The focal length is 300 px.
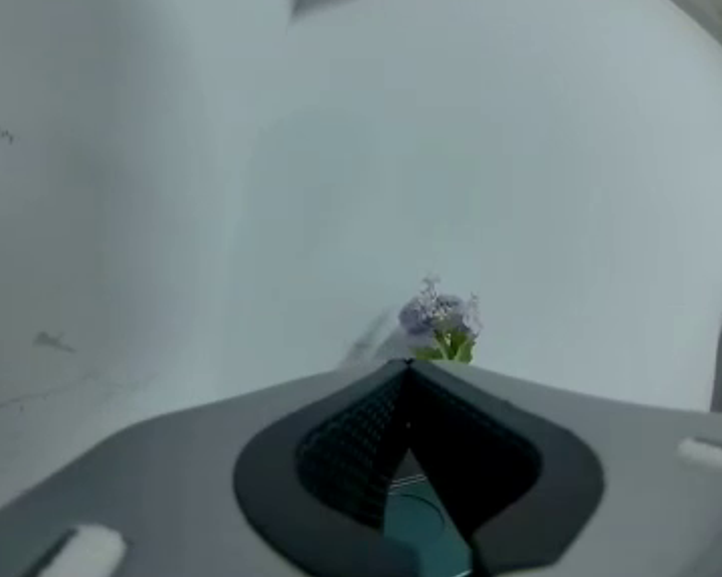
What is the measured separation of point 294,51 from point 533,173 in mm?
620

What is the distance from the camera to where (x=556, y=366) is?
632 millimetres

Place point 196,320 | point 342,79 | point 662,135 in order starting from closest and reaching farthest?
point 196,320, point 342,79, point 662,135

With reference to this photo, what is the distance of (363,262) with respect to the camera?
0.589 meters

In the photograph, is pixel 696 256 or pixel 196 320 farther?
pixel 696 256

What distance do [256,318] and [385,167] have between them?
0.387 metres

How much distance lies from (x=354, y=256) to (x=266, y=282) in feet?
0.575

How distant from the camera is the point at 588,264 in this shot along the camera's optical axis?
0.616m

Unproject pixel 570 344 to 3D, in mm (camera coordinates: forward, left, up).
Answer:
(630, -485, -156)

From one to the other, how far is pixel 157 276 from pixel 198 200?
12.8cm

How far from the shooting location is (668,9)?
558mm

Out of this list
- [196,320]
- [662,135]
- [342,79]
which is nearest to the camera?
[196,320]

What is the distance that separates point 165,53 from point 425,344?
0.539m

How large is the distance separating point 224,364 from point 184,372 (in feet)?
0.405

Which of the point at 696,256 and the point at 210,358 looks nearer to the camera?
the point at 210,358

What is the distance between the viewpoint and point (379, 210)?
581mm

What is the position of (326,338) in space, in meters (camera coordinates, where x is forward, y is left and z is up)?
(0.602, 0.066, -0.097)

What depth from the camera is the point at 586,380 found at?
642mm

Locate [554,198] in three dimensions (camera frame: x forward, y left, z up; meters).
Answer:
(0.597, -0.451, 0.198)

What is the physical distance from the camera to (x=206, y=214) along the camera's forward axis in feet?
1.479

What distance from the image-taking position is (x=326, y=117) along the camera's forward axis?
55.8 centimetres

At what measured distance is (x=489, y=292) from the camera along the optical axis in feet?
1.992
